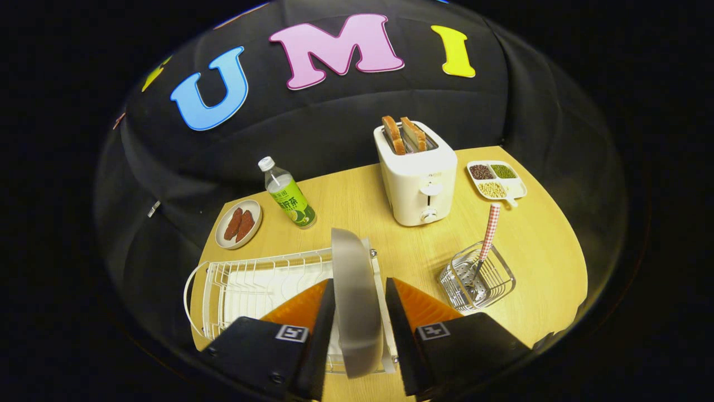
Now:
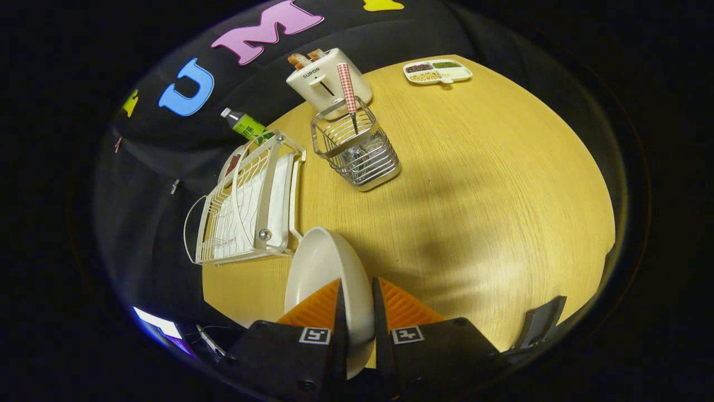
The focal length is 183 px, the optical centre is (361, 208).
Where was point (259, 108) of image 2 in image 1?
[287, 160]
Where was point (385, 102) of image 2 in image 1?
[460, 216]
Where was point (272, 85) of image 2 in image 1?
[311, 136]
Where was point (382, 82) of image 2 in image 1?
hidden
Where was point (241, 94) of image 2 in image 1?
[271, 131]
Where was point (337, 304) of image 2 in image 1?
on the gripper
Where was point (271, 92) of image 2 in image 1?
[307, 145]
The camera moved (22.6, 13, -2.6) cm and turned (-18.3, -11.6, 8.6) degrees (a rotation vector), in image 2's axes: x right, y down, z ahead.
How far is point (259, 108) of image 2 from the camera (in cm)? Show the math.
In image 1: (287, 160)
Lens distortion: too large to triangulate
Depth by eye ≈ 54.9 cm
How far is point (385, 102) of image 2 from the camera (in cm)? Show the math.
In image 1: (460, 216)
Lens distortion: too large to triangulate
Depth by eye ≈ 31.9 cm
